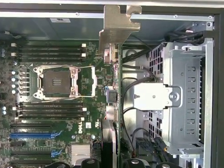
From where this photo was taken, how far away is the graphics card at (110, 151)? -> 0.130 m
Tell me how far into the scene point (61, 114) sits, measured from the camera. -> 0.378 m
How far into the scene is point (110, 160), counting from the camera? -> 0.128 m
In terms of distance from the camera, does point (141, 162) exceed point (97, 69)? Yes or no? -> no
From where the camera stands, is point (97, 108) or point (202, 96) closer? -> point (202, 96)
For this image, determine the depth of point (192, 111). -> 0.326 m
What's the spatial distance between point (141, 162) and the graphics card at (110, 151)? -> 0.032 m
